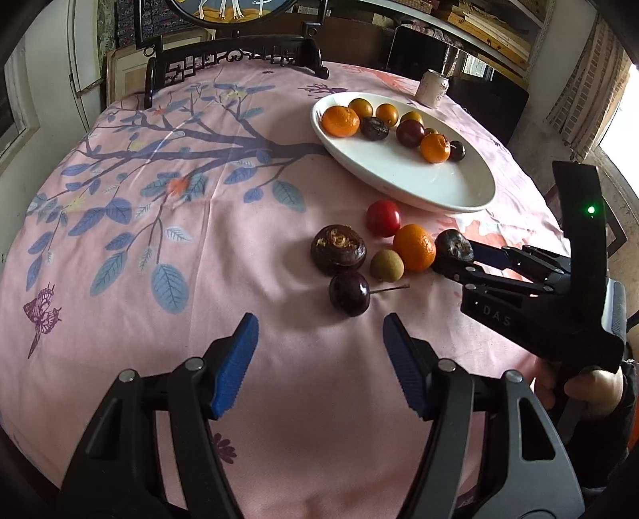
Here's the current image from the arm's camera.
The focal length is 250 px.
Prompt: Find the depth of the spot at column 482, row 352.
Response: 16.1 cm

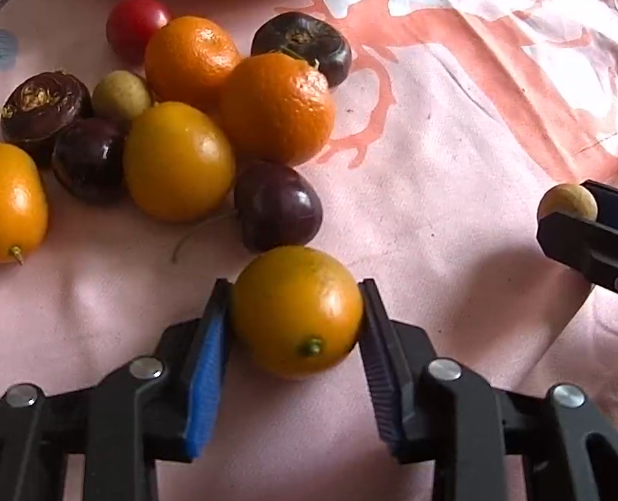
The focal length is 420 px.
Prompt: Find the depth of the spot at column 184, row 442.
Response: 6.9 cm

